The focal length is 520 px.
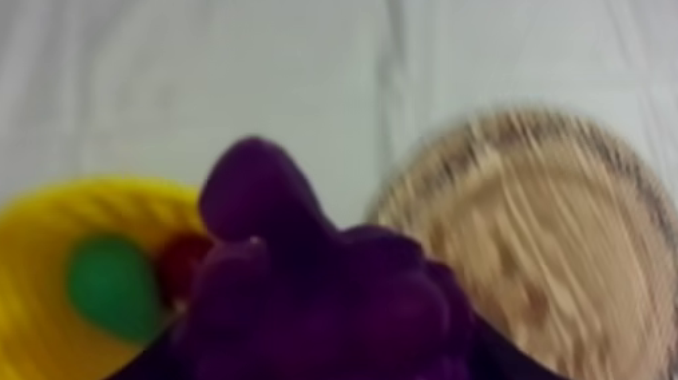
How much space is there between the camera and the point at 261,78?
17.16 inches

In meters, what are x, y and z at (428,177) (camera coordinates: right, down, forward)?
(0.073, -0.010, 0.421)

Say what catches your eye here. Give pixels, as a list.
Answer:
- grapes [314,312]

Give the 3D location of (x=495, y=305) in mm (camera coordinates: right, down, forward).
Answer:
(128, 94, 401)

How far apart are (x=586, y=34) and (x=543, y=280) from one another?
0.844ft

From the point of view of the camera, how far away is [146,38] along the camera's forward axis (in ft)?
1.436

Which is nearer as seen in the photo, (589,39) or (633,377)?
(633,377)

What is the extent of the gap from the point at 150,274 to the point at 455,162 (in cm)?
25.8

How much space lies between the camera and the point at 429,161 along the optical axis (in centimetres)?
42.4

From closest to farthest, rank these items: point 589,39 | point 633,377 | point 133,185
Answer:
1. point 133,185
2. point 633,377
3. point 589,39

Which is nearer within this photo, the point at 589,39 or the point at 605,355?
the point at 605,355

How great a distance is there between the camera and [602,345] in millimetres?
396

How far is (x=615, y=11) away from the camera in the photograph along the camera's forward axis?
482mm

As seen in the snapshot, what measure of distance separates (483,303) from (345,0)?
0.295 metres

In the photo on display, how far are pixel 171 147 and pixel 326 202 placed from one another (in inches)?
5.41

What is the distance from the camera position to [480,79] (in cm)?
45.2

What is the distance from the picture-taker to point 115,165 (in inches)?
16.17

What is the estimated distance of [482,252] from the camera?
1.349 ft
